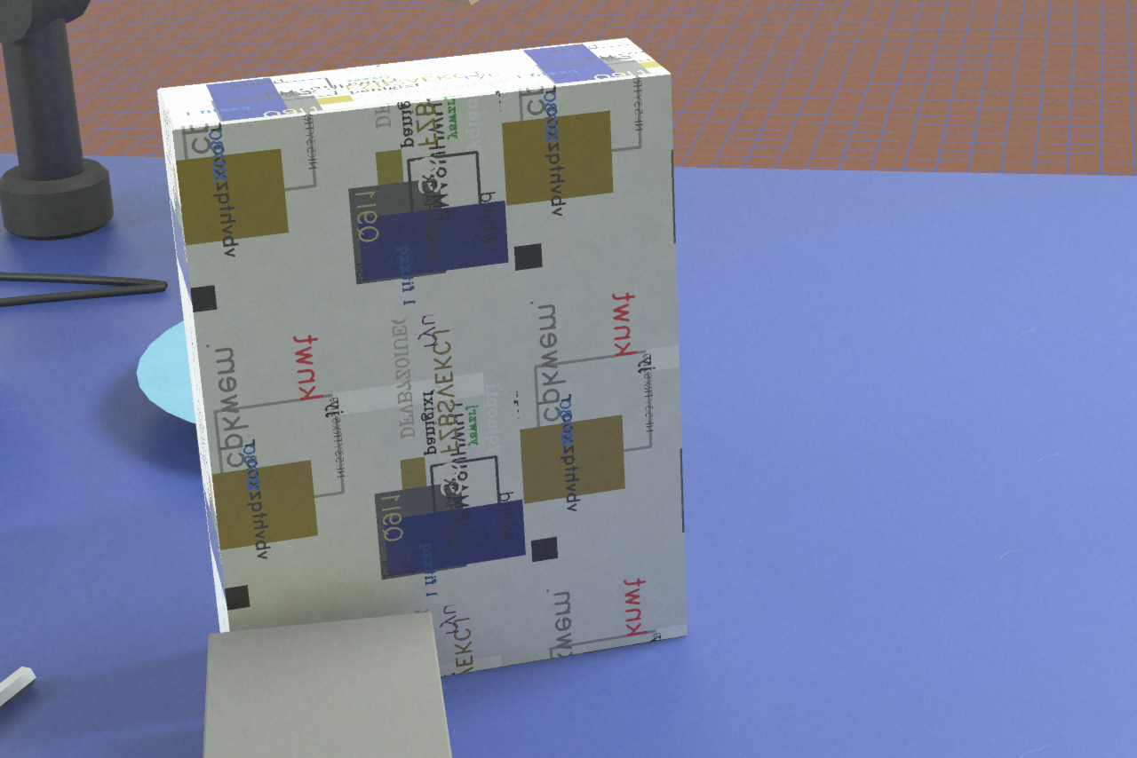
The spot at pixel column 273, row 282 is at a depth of 822 millimeters.
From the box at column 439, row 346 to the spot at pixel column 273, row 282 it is 67 millimeters.
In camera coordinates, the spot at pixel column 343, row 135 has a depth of 809 millimeters.
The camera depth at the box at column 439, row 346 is 847 millimeters.
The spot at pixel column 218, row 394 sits 831 millimeters from the camera.
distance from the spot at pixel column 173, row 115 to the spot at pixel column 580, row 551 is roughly 230 millimeters
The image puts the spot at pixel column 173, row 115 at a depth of 807 millimeters.
